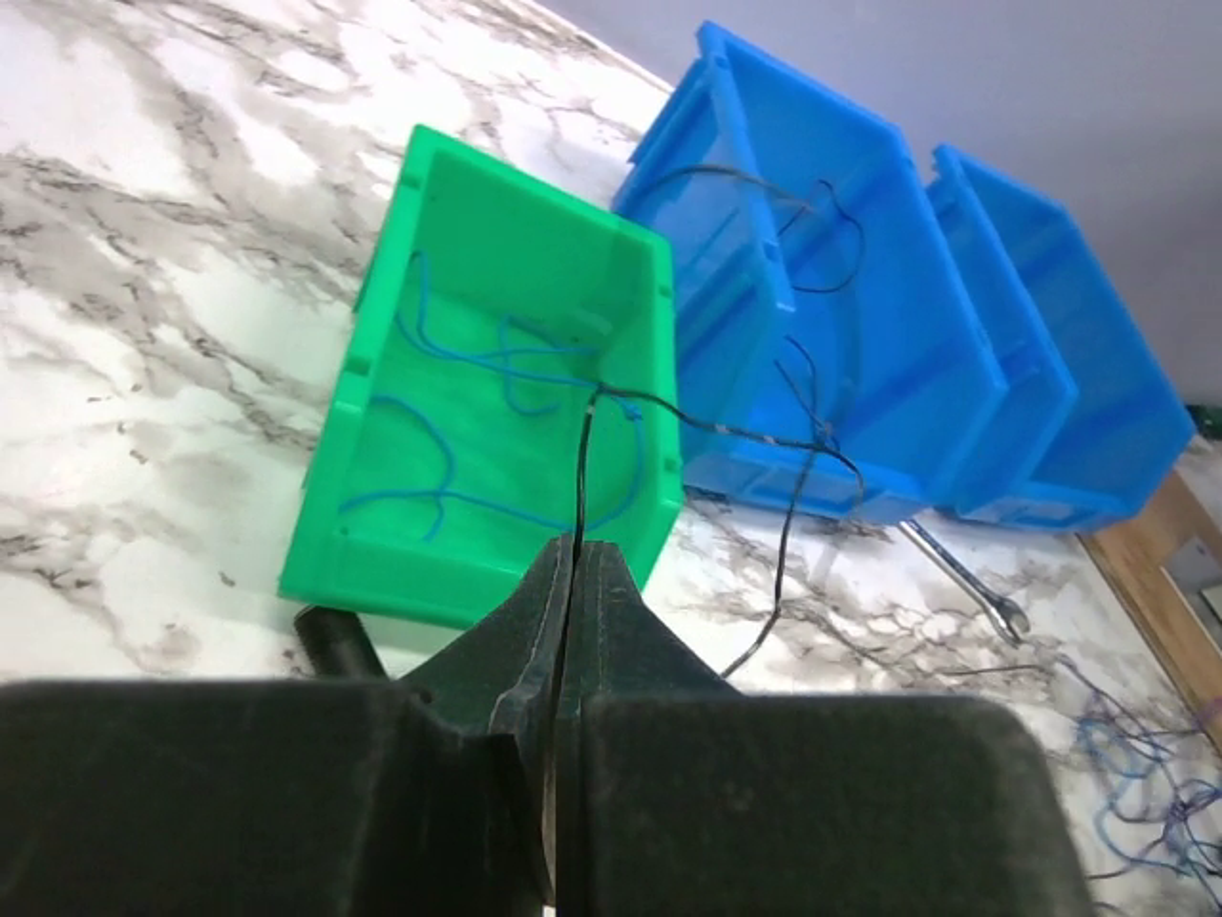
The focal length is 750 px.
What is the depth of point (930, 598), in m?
0.441
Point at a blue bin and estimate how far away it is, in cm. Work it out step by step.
Position in the image: (909, 386)
Edge pixels: (626, 177), (1003, 394)
Size in the image = sqrt((1003 - 626)^2 + (394 - 177)^2) = 435 px
Actual size ≈ 23.9 cm
Distance from the camera = focal length * actual size / size in the image = 750 * 23.9 / 435 = 41.2 cm
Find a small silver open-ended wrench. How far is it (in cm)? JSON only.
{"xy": [1012, 625], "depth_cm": 46.6}
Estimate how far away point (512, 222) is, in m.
0.318
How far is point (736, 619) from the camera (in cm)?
35.8
